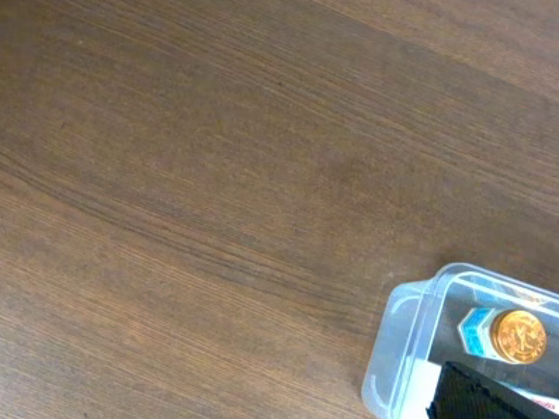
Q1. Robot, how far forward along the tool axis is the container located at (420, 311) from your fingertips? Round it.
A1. Looks like 18 centimetres.

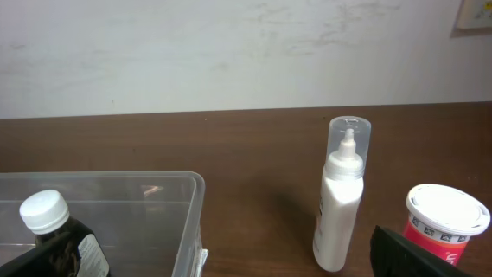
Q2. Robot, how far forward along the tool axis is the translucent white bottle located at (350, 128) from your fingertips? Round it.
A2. Looks like 13 centimetres.

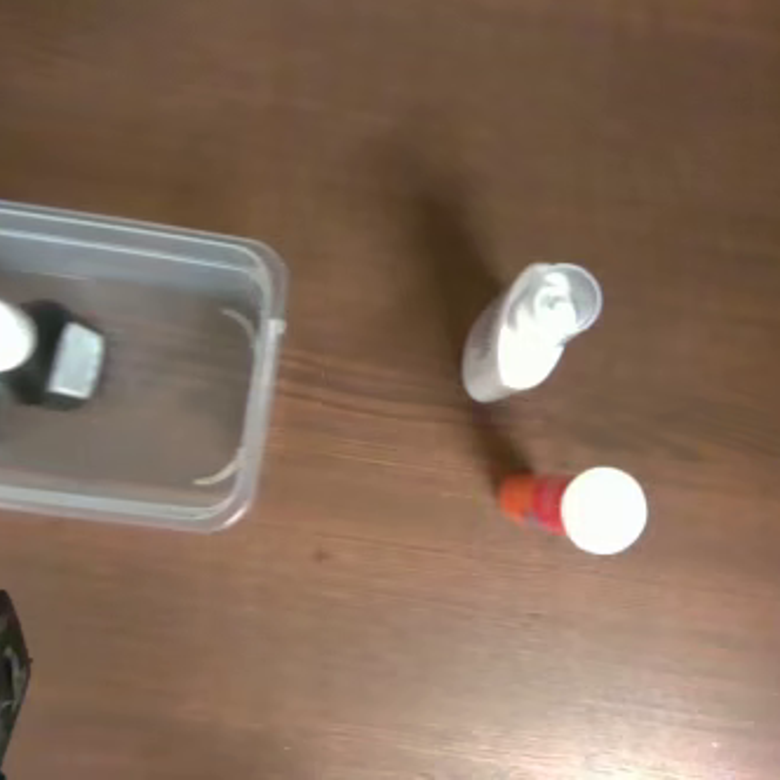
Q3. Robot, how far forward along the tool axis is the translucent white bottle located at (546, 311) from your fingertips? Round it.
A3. Looks like 23 centimetres.

